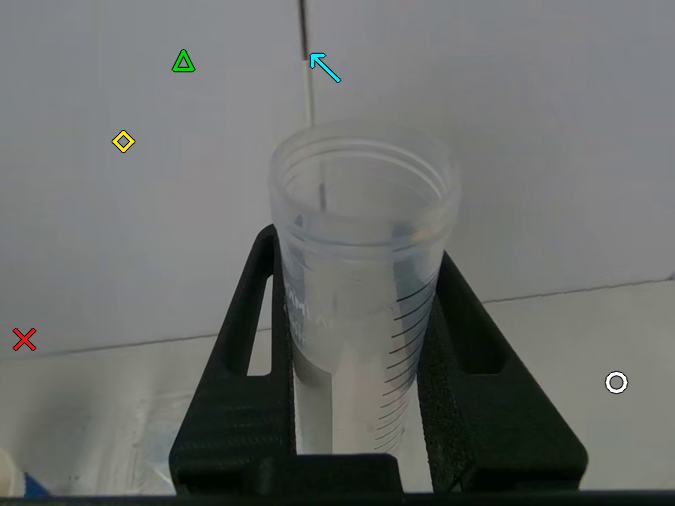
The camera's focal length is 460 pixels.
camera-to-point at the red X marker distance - 0.489m
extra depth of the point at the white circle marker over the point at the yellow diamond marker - 0.170m
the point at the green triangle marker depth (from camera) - 0.277m
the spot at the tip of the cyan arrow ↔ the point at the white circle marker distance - 0.446m
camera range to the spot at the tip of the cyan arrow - 0.291m
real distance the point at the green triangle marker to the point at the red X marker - 0.397m
